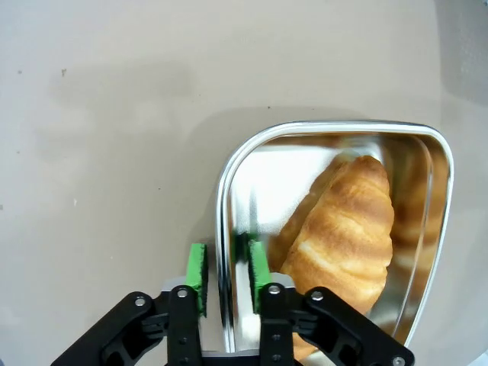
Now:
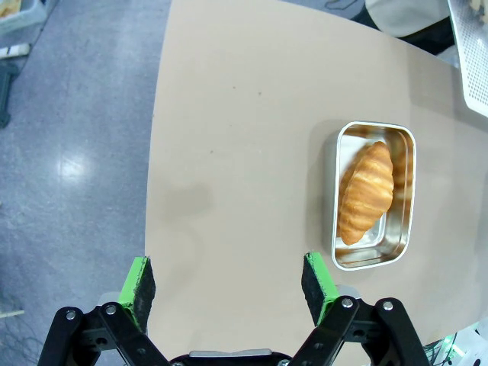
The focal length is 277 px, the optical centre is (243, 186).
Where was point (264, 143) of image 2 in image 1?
[85, 183]
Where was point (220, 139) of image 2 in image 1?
[13, 183]
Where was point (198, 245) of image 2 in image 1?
[40, 341]
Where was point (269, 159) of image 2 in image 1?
[100, 216]
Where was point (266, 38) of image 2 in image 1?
out of view
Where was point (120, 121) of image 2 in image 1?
hidden
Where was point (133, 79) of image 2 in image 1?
hidden
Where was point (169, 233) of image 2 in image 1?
[3, 321]
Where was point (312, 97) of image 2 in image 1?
[188, 60]
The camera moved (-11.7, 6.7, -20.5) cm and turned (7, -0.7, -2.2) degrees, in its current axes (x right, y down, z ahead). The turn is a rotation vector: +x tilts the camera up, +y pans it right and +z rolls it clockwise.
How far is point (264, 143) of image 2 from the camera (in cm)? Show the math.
In image 1: (85, 183)
Lens distortion: too large to triangulate
Depth ≈ 34.8 cm
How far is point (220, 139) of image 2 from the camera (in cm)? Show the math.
In image 1: (13, 183)
Lens distortion: too large to triangulate
Depth ≈ 34.0 cm
